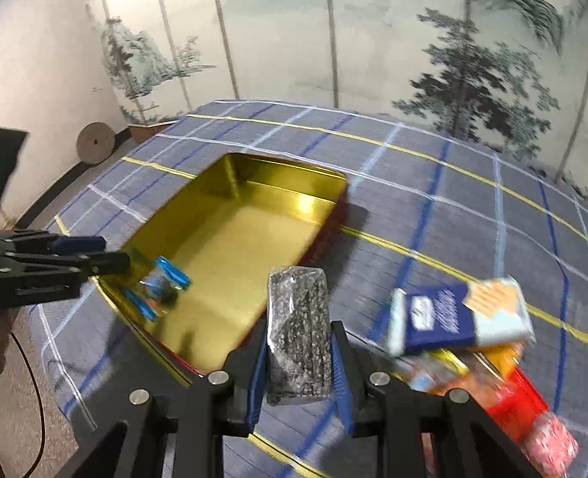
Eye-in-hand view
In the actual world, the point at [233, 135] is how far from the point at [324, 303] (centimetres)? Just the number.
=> 47.0
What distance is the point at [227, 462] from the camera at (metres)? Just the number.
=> 0.138
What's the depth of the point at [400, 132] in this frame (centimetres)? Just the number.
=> 45.0
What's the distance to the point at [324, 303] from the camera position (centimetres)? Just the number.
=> 11.1
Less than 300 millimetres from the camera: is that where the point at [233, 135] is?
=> No
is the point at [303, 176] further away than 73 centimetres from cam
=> No
